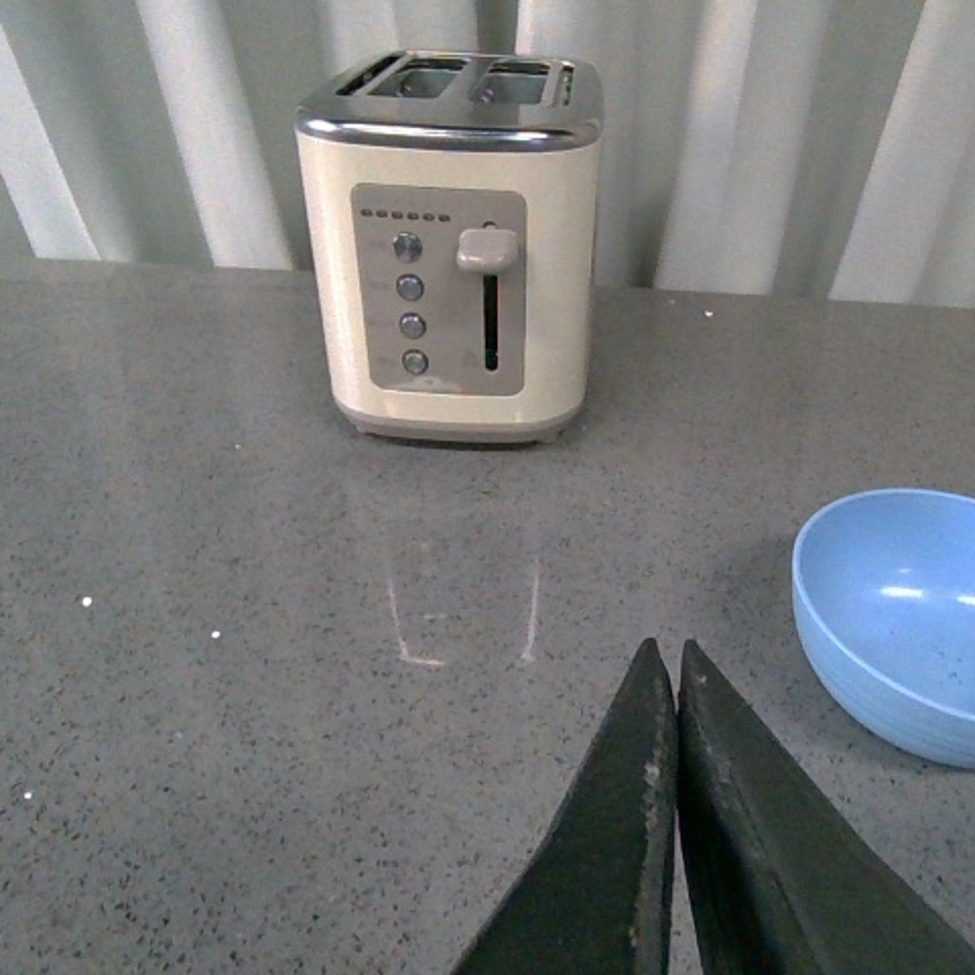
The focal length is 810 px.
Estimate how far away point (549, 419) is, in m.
0.458
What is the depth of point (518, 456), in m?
0.477
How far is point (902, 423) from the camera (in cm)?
53.3
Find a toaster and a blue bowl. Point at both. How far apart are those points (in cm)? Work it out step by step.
Toaster: at (449, 167), depth ≈ 37.1 cm
Blue bowl: at (959, 628), depth ≈ 35.6 cm
Gap across the image ≈ 30.9 cm
Depth gap = 37.1 - 35.6 = 1.5 cm
Distance = √(gap across the image² + depth gap²) = √(30.9² + 1.5²) = 30.9 cm
